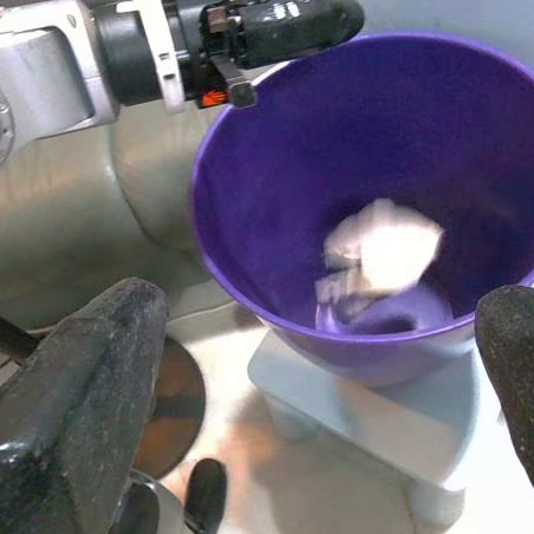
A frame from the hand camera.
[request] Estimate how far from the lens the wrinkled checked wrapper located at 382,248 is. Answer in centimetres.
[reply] 52.7 cm
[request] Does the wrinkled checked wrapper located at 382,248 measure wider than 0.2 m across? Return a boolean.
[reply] false
